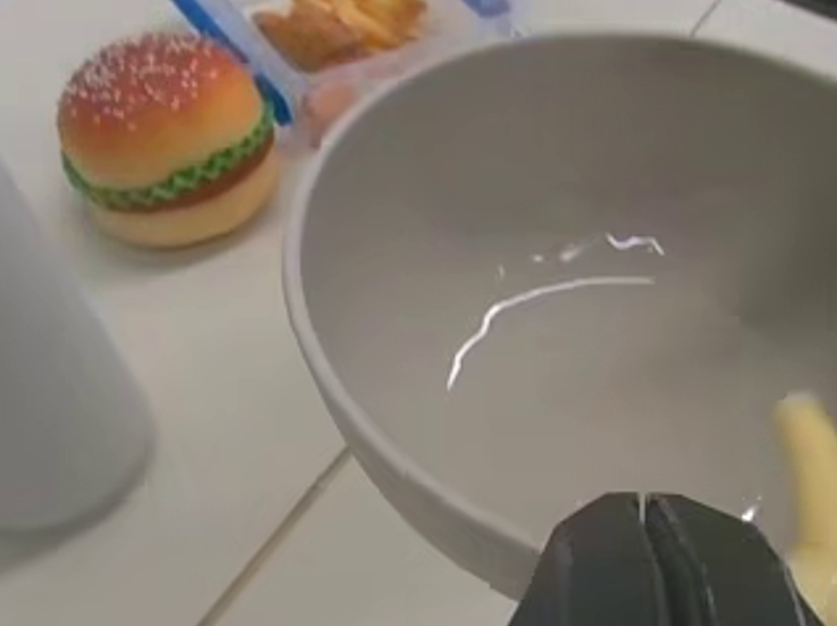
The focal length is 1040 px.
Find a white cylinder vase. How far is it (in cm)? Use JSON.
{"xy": [22, 403], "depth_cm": 31.5}
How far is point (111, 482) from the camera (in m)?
0.352
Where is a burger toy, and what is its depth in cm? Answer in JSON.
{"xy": [167, 130], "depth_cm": 39.2}
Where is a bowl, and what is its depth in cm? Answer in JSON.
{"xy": [577, 248], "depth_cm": 21.7}
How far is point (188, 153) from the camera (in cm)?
39.9
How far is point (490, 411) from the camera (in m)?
0.194
